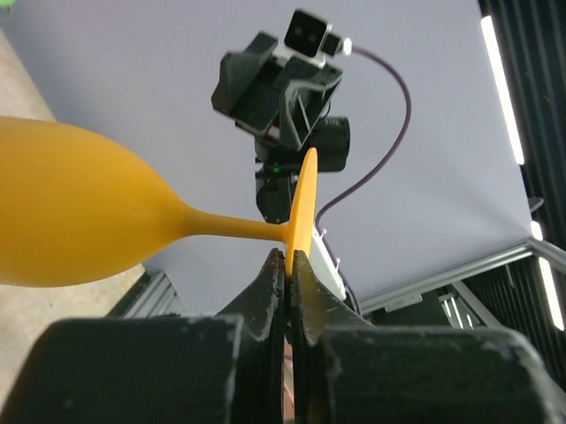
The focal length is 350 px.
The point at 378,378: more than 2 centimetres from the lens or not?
Yes
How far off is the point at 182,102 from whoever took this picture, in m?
0.796 metres
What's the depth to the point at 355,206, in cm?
85.7 centimetres
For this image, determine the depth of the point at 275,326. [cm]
7.4 centimetres
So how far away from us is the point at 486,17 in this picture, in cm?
259.5 centimetres
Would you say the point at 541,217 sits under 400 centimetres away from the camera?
Yes
